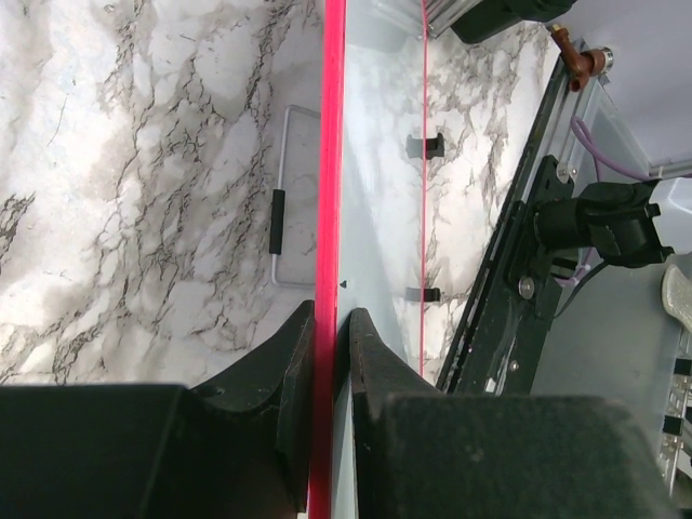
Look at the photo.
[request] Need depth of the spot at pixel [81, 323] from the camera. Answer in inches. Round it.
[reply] About 11 in.
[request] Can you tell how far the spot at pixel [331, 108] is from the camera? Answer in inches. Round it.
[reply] About 5 in.
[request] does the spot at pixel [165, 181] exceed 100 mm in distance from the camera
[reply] Yep.
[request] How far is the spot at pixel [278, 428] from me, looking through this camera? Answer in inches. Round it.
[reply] About 3 in.
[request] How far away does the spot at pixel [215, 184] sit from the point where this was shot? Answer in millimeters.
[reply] About 324 mm.
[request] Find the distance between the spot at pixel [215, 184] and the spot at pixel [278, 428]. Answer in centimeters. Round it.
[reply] About 28 cm.
